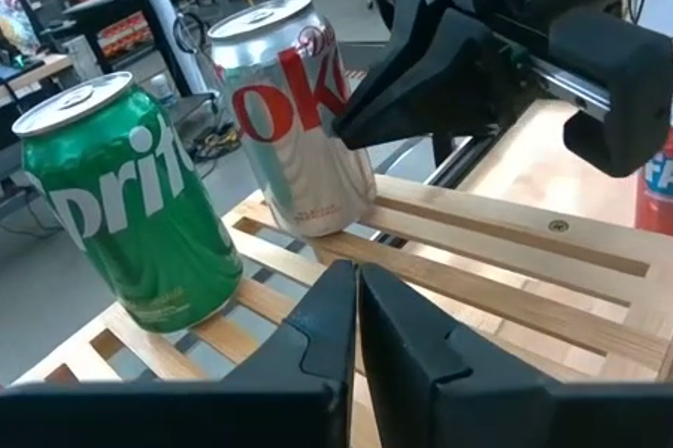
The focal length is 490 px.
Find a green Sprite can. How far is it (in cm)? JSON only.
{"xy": [106, 162], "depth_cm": 19.4}
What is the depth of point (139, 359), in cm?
24.8
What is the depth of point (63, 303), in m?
2.101
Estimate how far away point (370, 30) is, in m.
3.862
